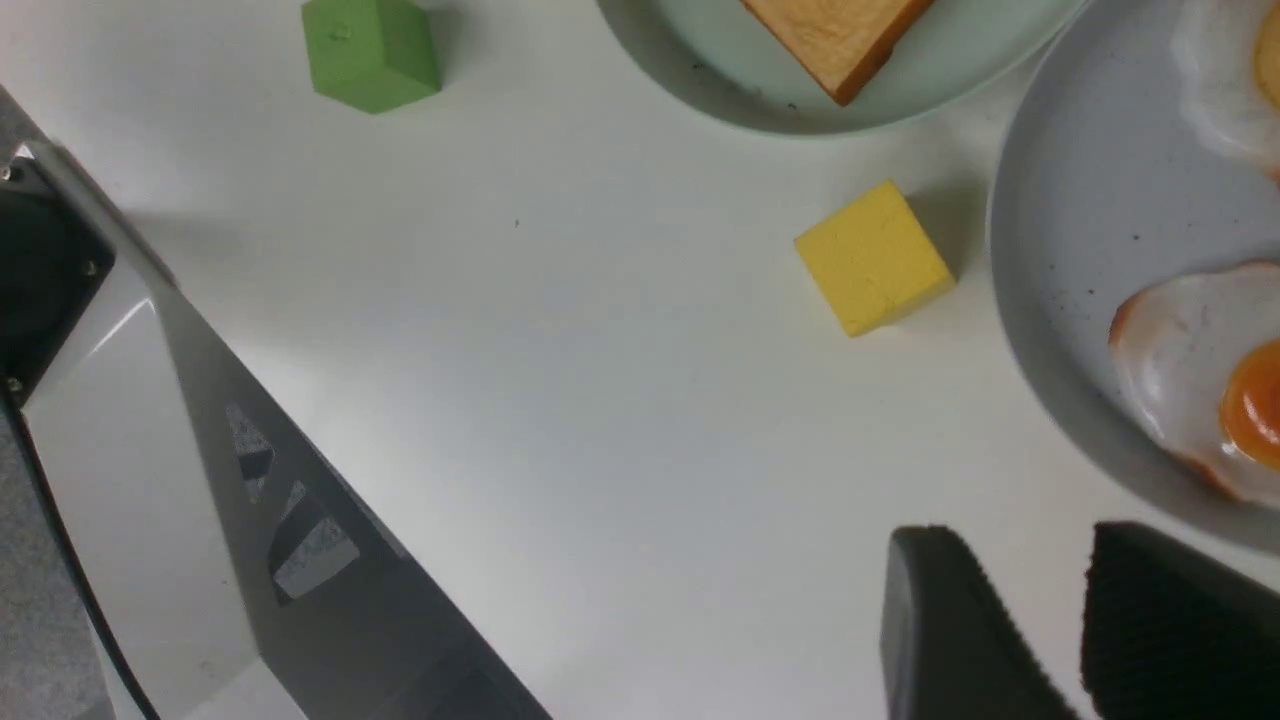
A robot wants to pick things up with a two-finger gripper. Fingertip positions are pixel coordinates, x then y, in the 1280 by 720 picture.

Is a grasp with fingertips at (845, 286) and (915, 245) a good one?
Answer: No

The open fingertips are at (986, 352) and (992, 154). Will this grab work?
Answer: No

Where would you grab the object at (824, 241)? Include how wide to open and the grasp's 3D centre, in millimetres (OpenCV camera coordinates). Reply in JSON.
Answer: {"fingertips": [[804, 311], [960, 217]], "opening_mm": 57, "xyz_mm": [73, -36, 298]}

